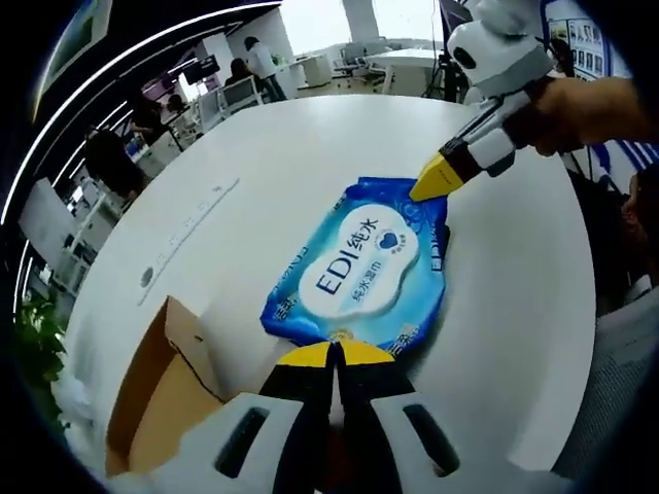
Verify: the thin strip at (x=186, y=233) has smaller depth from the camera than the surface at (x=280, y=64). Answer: yes
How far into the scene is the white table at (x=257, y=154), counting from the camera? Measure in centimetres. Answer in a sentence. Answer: Looking through the camera, the white table at (x=257, y=154) is about 40.4 cm away.
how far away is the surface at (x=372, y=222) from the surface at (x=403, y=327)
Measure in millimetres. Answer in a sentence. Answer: Taking depth into account, the surface at (x=403, y=327) and the surface at (x=372, y=222) are 91 mm apart.
